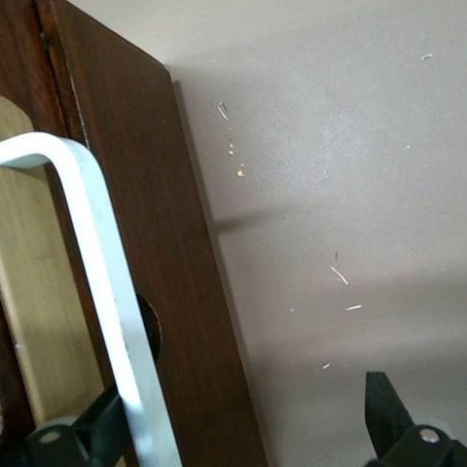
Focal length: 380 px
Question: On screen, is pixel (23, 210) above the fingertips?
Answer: yes

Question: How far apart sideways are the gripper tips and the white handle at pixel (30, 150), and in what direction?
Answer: 73 millimetres left

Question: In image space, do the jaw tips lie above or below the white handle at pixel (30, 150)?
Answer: below

